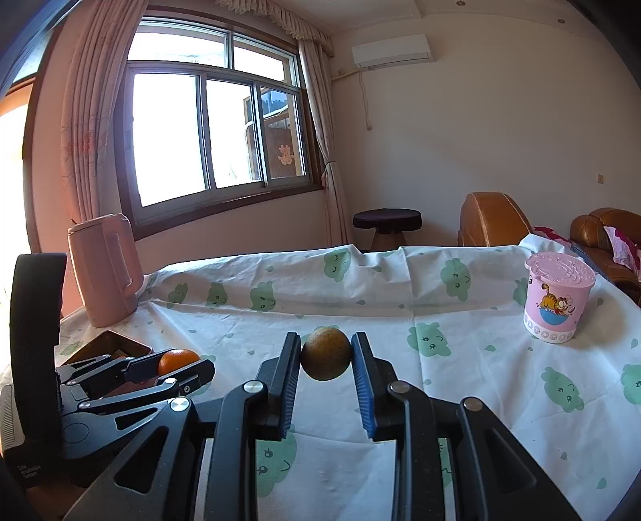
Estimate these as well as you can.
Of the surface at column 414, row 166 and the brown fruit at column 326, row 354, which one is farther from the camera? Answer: The surface at column 414, row 166 lies farther out.
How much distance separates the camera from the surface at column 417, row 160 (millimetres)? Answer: About 2027 mm.
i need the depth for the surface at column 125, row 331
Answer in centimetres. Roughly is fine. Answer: It's roughly 33 cm from the lens.
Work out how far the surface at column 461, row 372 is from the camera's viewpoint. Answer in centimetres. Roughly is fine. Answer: Depth: 20 cm.
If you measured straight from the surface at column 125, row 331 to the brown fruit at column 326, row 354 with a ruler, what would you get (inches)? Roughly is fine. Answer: ~17 in
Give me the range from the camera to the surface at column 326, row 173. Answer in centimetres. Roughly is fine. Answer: Its depth is about 218 cm.
